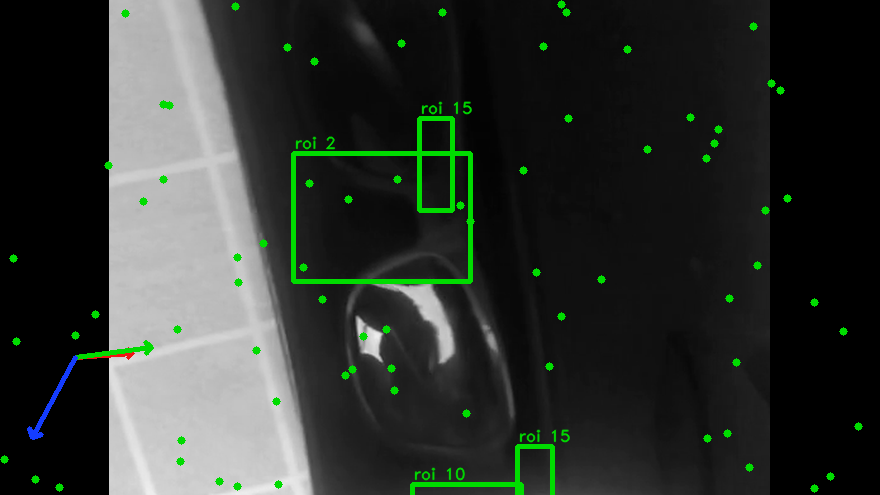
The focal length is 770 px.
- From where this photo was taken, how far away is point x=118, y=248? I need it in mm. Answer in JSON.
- {"answer_mm": 204}
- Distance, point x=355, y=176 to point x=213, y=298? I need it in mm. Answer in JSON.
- {"answer_mm": 52}
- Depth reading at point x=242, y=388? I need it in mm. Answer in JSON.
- {"answer_mm": 219}
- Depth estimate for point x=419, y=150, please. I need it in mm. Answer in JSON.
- {"answer_mm": 204}
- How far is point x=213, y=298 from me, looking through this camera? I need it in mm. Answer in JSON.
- {"answer_mm": 211}
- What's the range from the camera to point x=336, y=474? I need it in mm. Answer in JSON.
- {"answer_mm": 222}
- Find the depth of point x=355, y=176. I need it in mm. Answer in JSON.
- {"answer_mm": 204}
